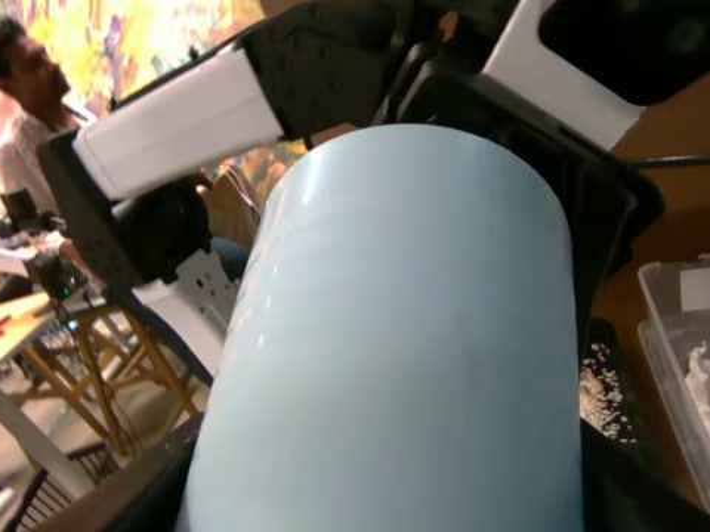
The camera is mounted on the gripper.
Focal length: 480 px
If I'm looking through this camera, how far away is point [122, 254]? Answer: Approx. 377 millimeters
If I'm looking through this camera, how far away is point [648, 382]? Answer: Approx. 575 millimeters
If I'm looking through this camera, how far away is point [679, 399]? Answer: Approx. 486 millimeters
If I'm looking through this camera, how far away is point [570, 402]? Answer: Approx. 80 millimeters
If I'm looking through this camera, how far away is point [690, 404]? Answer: Approx. 419 millimeters
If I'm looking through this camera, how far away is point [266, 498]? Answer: Approx. 62 millimeters
